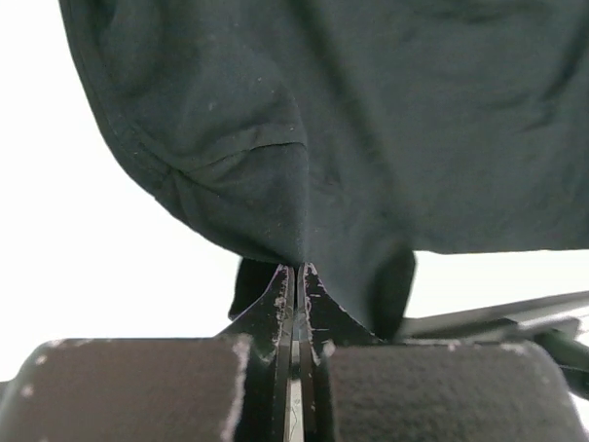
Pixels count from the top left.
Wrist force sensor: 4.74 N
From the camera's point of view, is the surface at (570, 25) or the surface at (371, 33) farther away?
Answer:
The farther one is the surface at (570, 25).
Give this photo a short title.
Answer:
Gripper at a dark cloth
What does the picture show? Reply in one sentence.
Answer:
A piece of dark fabric, probably a garment, lies on a bright white surface with the gripper's fingertips at its edge.
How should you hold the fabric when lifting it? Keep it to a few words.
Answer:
Pinch it firmly, lift slowly
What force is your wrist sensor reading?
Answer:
The wrist force sensor reads 4.74 N.
